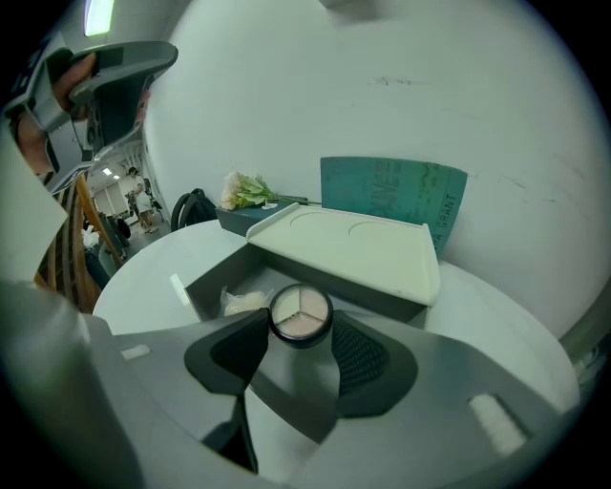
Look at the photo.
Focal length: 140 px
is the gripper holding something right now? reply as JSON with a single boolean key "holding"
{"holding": true}
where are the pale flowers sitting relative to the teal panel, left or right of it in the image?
to the left of it
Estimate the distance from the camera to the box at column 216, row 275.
About 7.1 inches from the camera.
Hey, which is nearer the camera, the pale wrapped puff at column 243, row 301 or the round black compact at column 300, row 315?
The round black compact is closer.
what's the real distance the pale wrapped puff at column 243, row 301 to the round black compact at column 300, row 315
About 2.9 inches, straight-line.
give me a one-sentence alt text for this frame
A wrist-camera view of a gripper holding a round compact above an open drawer on a white table.
